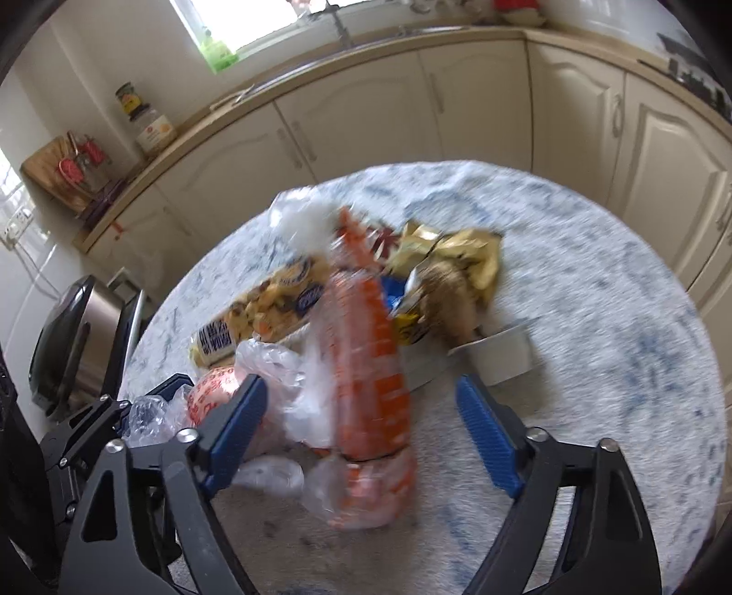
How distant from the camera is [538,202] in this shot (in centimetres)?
18.3

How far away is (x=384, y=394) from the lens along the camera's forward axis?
0.097m

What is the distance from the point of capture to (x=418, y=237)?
172 millimetres

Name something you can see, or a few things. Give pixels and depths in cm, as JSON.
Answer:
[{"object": "gold wrapper", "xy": [462, 256], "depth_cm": 14.4}, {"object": "orange-printed plastic bag", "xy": [366, 366], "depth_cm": 9.8}, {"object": "small white tub", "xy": [499, 353], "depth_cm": 12.9}]

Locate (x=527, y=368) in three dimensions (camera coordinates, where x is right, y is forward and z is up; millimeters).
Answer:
(86, 124, -34)

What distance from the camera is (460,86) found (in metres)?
0.640

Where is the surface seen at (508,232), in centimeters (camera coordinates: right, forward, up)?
(10.6, 17.8, 4.9)

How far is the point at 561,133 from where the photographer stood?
0.659m

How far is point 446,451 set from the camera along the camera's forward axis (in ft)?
0.395

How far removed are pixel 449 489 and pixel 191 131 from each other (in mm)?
1058

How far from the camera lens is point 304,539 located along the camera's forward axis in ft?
0.366

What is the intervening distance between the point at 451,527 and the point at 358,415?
0.263ft

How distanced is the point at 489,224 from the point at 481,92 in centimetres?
82.7

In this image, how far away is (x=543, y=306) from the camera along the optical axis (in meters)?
0.141

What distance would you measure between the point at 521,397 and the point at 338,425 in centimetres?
9.3

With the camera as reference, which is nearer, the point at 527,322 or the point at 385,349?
the point at 385,349

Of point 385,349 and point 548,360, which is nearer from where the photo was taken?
point 385,349

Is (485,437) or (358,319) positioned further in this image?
(358,319)
